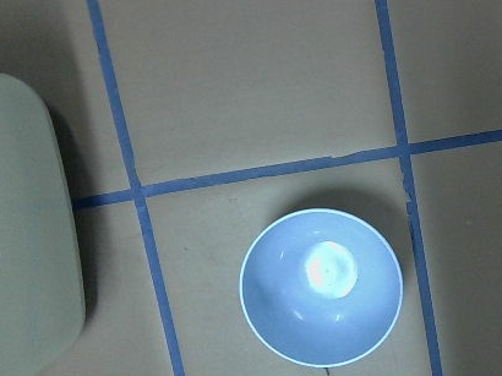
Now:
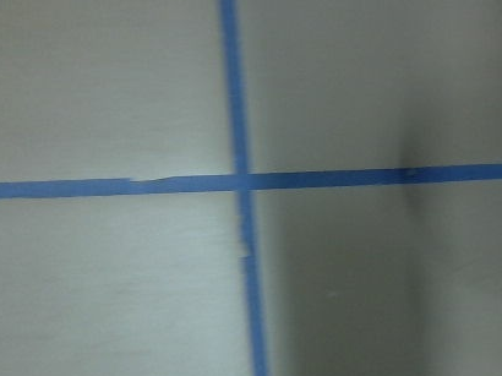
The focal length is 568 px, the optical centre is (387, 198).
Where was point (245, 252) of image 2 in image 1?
[409, 199]
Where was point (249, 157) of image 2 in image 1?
[406, 132]
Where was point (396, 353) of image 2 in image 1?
out of view
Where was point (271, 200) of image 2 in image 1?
[423, 160]
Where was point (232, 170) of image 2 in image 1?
[396, 143]
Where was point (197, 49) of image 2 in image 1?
[366, 65]
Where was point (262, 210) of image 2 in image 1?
[418, 168]
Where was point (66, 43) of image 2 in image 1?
[284, 73]
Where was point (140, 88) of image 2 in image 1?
[332, 96]
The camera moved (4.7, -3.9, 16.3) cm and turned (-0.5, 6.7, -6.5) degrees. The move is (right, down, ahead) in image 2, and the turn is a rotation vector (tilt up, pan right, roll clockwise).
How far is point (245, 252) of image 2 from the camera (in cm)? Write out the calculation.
Match in image 1: (409, 199)
Lens distortion: small
With the camera's turn undone = (409, 199) rotated by (0.5, -6.7, 6.5) degrees = (343, 193)
Parallax in x = 343 - 245 = 98 px
Pixels from centre = 343 - 387 = -44 px
Depth = (focal length · move right - pixels from centre · move ahead) / parallax = (568 · 4.7 - (-44) · 16.3) / 98 = (2669.6 - (-717.2)) / 98 = 3386.8 / 98 = 34.6 cm
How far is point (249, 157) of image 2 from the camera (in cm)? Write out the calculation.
Match in image 1: (406, 132)
Lens distortion: small
With the camera's turn undone = (406, 132) rotated by (0.5, -6.7, 6.5) degrees = (347, 126)
Parallax in x = 347 - 249 = 98 px
Pixels from centre = 347 - 387 = -40 px
Depth = (focal length · move right - pixels from centre · move ahead) / parallax = (568 · 4.7 - (-40) · 16.3) / 98 = (2669.6 - (-652)) / 98 = 3321.6 / 98 = 33.9 cm
